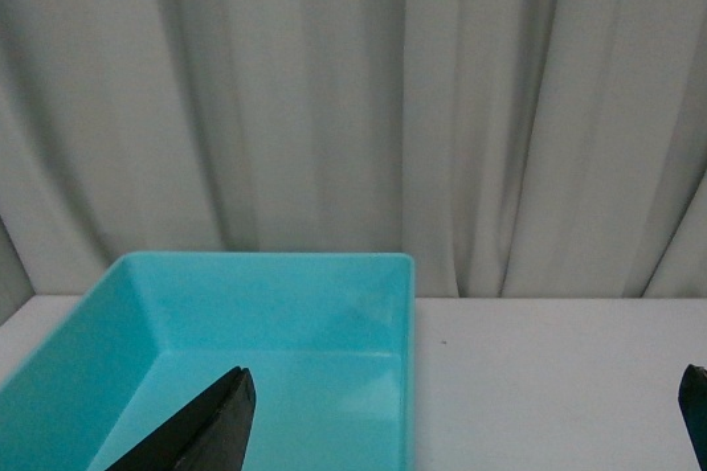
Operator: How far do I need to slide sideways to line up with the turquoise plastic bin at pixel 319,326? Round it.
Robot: left: 9cm
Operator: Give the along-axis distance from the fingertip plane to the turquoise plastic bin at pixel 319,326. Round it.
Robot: about 28cm
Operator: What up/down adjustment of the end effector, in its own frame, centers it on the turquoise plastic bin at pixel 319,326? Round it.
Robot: down: 20cm
